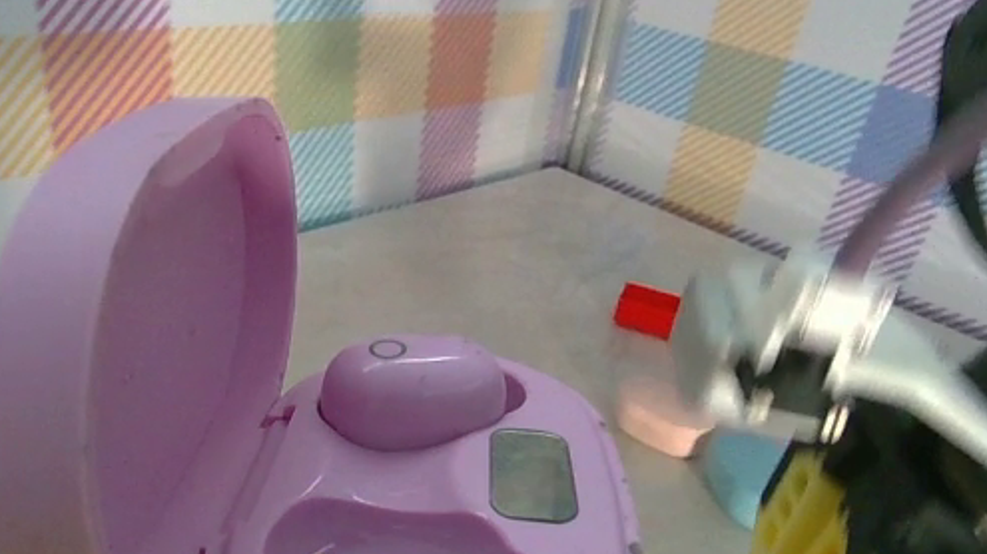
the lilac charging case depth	3 inches.
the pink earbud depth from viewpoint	3 inches.
